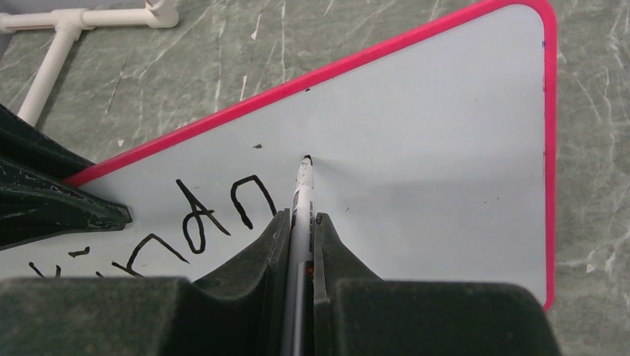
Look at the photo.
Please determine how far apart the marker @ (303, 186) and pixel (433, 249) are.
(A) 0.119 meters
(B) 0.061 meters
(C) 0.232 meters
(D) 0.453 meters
(A) 0.119 meters

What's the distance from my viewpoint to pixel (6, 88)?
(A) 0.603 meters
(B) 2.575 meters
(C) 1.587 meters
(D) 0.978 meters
(A) 0.603 meters

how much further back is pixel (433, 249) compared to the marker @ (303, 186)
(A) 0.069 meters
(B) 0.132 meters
(A) 0.069 meters

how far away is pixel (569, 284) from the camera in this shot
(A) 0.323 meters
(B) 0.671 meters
(A) 0.323 meters

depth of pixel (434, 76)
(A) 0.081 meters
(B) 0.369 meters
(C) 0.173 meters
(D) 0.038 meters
(C) 0.173 meters

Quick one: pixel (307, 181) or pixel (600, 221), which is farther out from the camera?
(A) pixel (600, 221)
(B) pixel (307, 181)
(A) pixel (600, 221)

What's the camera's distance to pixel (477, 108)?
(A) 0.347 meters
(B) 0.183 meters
(B) 0.183 meters

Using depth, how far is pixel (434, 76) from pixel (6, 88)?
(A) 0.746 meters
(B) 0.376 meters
(A) 0.746 meters

